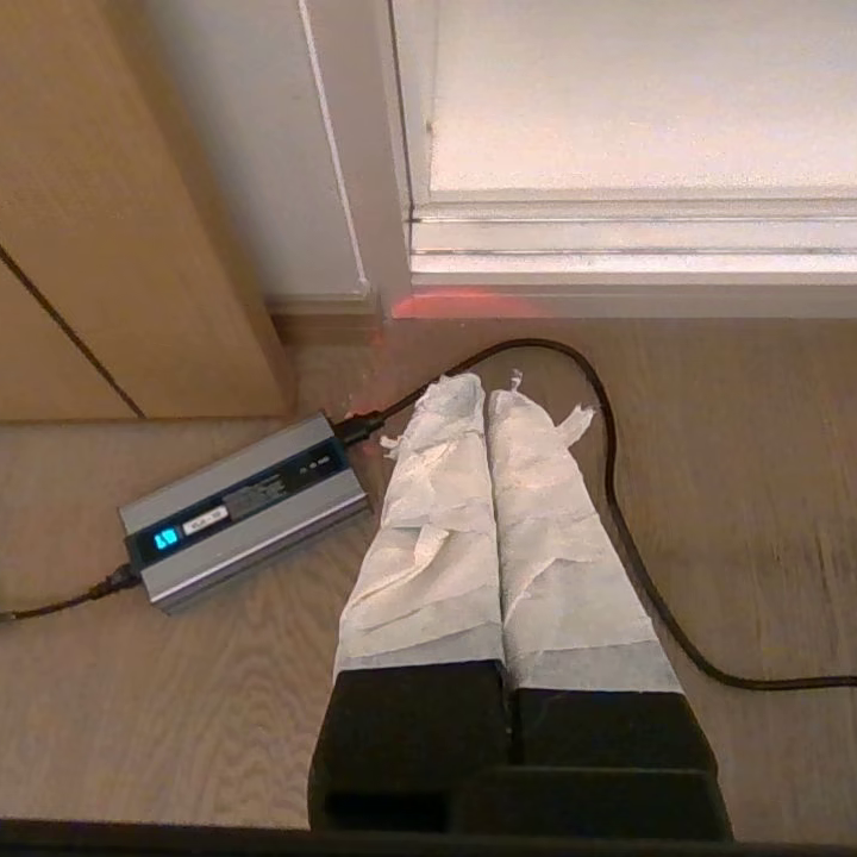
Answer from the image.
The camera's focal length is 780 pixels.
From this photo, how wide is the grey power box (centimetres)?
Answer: ~10.3 centimetres
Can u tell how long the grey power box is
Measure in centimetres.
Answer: ~21.0 centimetres
